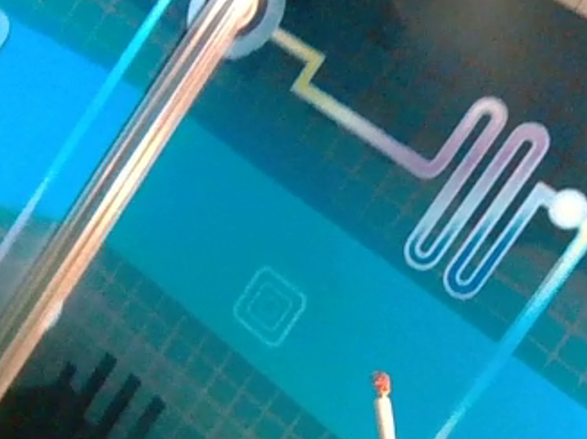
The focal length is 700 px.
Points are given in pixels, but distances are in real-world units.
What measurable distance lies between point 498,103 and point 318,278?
0.28 meters

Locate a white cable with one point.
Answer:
[385, 432]

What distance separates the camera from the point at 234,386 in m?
0.82

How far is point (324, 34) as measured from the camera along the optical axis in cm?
82.9

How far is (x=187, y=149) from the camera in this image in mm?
880

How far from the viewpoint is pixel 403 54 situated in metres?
0.79

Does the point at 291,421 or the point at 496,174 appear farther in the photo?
the point at 291,421

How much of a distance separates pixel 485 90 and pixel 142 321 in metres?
0.49

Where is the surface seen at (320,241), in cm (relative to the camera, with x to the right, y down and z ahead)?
(3.2, 2.5, 79.6)

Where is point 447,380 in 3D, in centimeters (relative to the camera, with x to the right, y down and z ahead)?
(16.3, 17.1, 71.8)

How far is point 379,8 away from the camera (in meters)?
0.81

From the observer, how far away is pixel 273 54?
33.49 inches

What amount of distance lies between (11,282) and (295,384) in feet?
1.23

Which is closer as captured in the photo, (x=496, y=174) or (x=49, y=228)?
(x=496, y=174)

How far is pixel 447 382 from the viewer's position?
718mm

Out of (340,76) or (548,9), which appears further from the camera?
(340,76)

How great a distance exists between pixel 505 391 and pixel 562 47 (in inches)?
14.40

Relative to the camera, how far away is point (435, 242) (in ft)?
2.44
